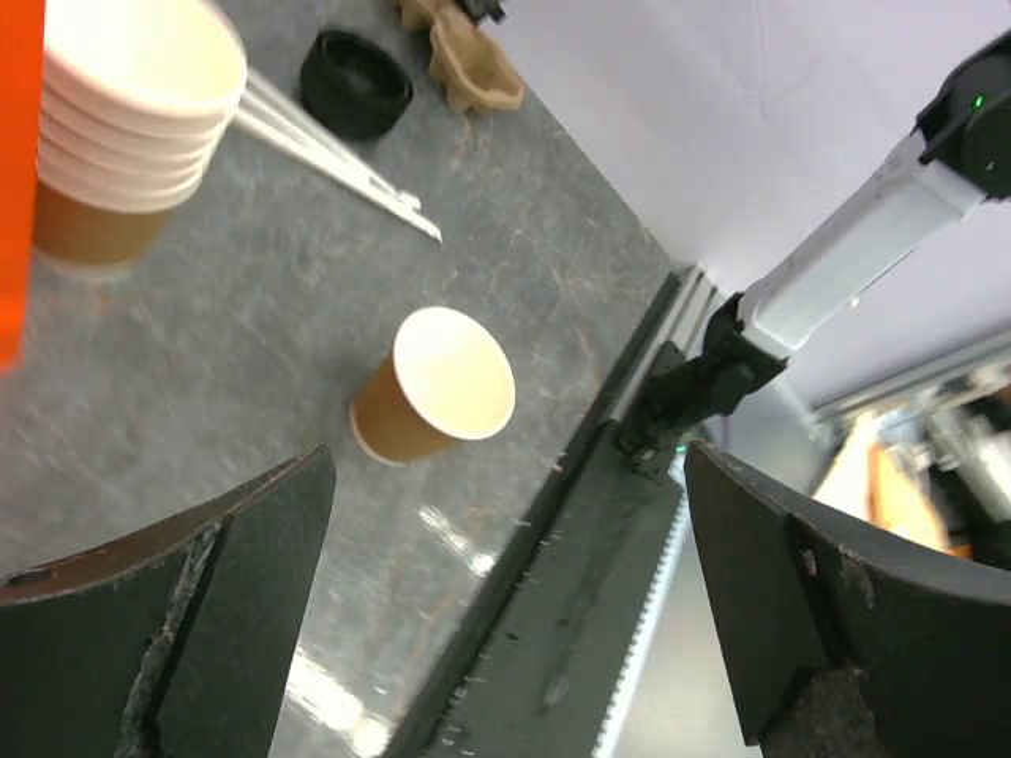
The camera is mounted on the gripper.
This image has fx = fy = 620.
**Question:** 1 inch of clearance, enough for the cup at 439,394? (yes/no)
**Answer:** no

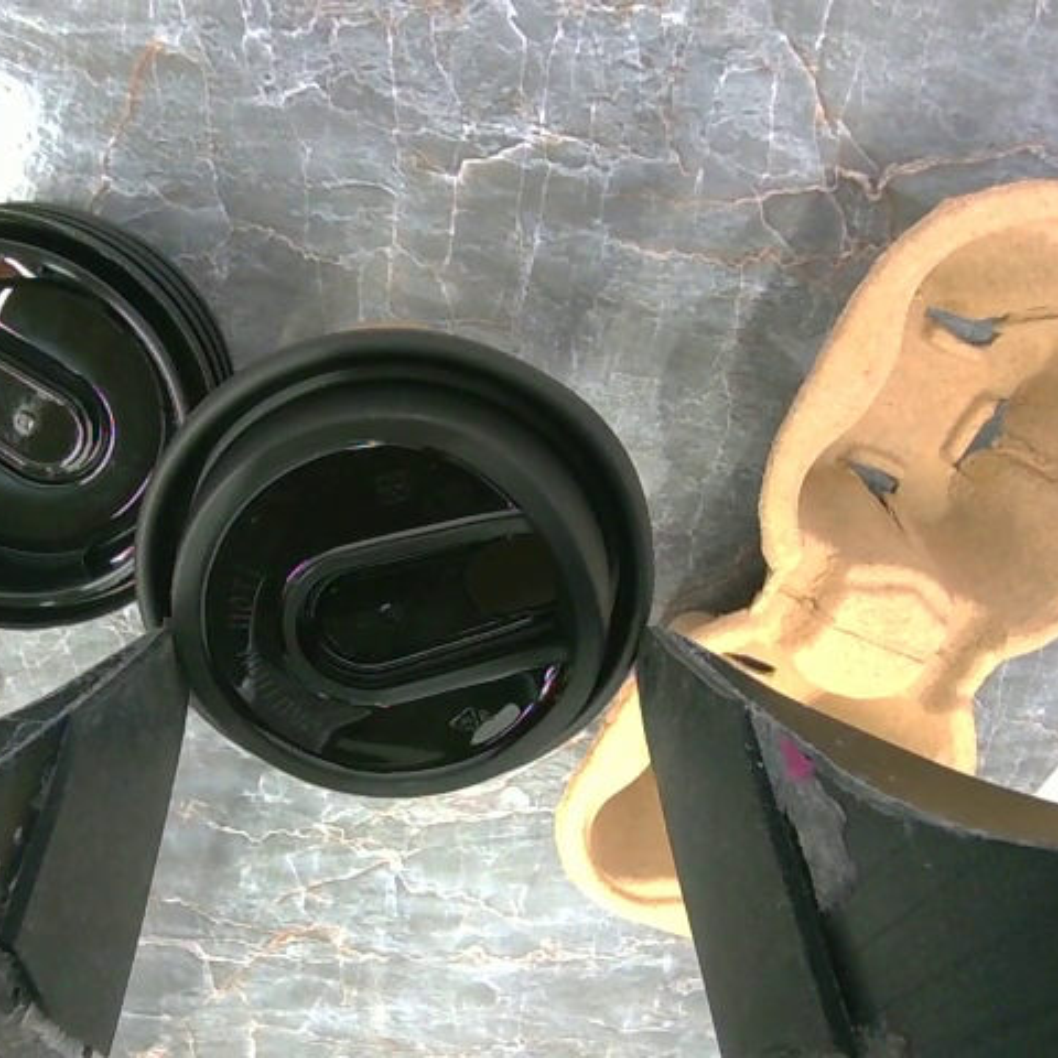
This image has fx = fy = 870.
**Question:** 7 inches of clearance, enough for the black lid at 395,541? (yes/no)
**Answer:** yes

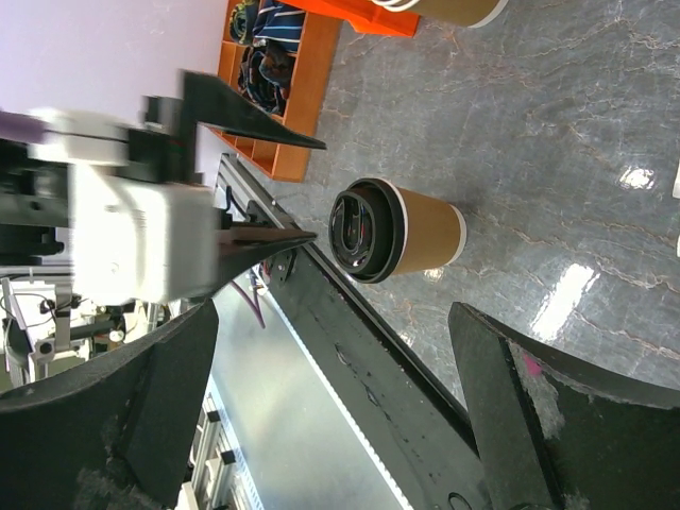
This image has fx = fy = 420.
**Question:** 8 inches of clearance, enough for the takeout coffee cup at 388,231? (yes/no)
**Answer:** yes

